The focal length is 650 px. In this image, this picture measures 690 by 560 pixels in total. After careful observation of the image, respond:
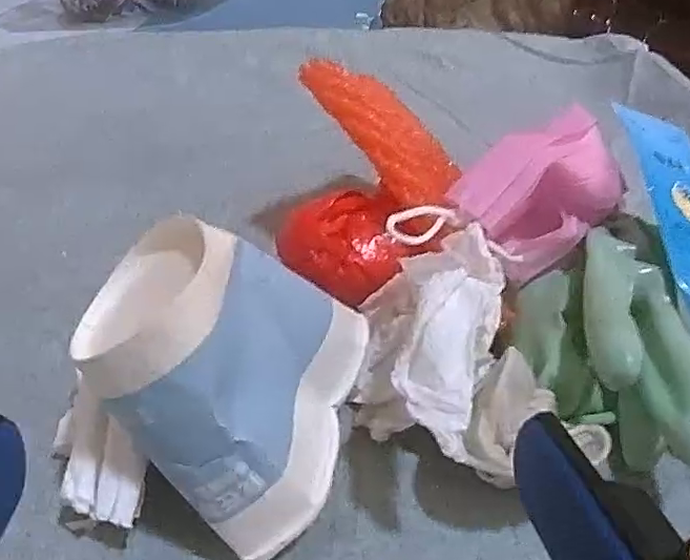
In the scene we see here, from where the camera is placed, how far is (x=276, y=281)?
0.573 feet

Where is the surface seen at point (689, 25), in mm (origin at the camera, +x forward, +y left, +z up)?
(1412, -912, 637)

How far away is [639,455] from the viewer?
0.615 ft

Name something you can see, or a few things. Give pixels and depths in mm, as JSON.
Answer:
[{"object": "tipped-over blue-and-white paper cup", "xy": [220, 372], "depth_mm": 148}]

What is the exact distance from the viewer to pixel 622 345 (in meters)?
0.183

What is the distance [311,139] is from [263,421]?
0.809 ft

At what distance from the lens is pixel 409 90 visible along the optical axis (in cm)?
42.9

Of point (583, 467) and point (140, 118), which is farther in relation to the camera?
point (140, 118)

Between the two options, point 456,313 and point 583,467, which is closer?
point 583,467

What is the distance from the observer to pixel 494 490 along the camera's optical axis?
194mm

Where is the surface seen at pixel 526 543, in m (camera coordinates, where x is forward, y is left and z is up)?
(0.179, -0.056, -0.079)

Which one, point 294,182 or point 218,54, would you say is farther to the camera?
point 218,54

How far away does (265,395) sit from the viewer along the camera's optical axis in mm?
163

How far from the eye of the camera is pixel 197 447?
5.81 inches

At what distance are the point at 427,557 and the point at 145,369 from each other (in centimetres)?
9.9

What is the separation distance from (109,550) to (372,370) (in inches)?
3.98

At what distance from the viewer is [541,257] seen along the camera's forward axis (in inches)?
8.96

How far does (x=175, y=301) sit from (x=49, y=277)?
15.0 centimetres
